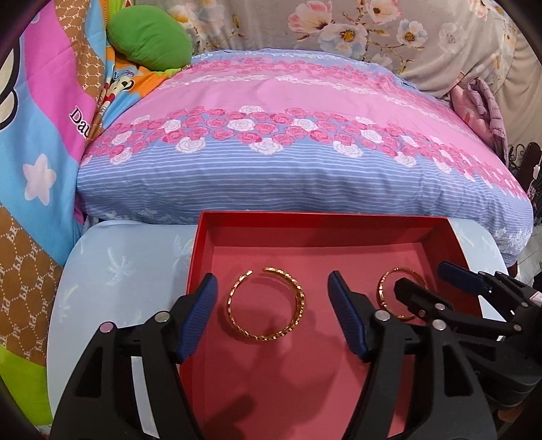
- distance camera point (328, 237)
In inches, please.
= 7.1
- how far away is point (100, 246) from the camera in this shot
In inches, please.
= 7.1
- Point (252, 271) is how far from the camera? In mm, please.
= 174
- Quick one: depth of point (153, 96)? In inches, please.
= 13.7
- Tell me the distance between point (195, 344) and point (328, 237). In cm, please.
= 14.0
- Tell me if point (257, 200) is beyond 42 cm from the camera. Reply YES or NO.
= NO.
